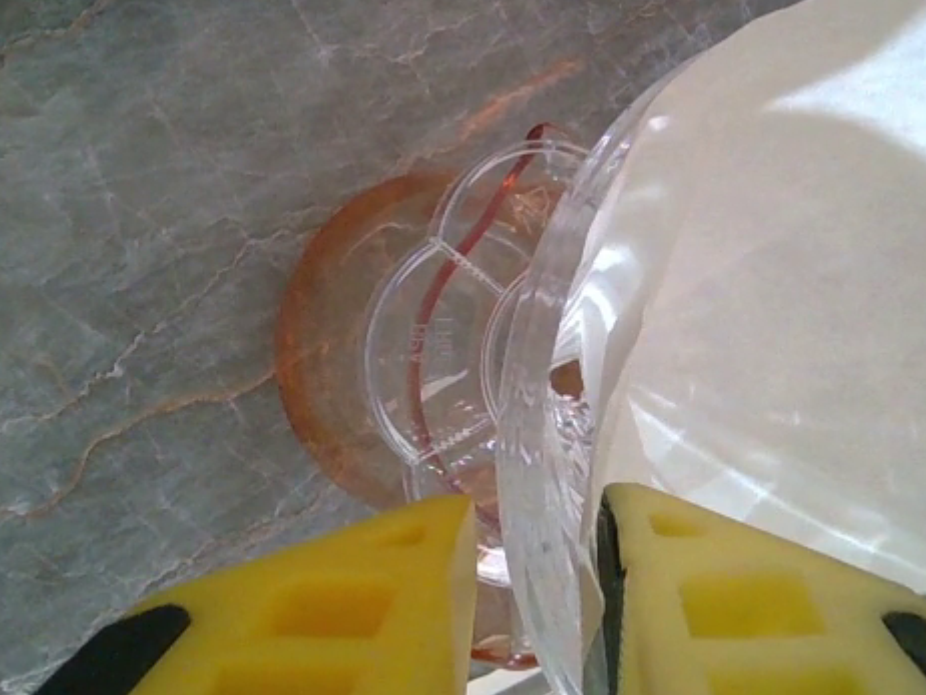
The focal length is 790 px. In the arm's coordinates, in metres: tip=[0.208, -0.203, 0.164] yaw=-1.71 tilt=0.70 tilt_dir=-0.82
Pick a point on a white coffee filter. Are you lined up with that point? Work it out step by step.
White coffee filter: at (858, 277)
Spot straight below the gripper: (292, 393)
Offset right in the image ~ 0.059 m
Offset up in the image ~ 0.031 m
Image right, in the arm's axes = (cos(yaw), sin(yaw)) = (cos(-1.71), sin(-1.71)) = (-0.139, -0.990)
Image up, in the arm's axes = (-sin(yaw), cos(yaw)) = (0.990, -0.139)
Move = offset right * image right + offset up * image up = 0.059 * (-0.139, -0.990) + 0.031 * (0.990, -0.139) = (0.022, -0.063) m
New position = tip + move = (0.208, -0.203) + (0.022, -0.063) = (0.230, -0.266) m
Distance to move = sqrt(0.022**2 + (-0.063)**2) = 0.067 m
Lined up (within 0.02 m)? 0.067 >= 0.02, so no
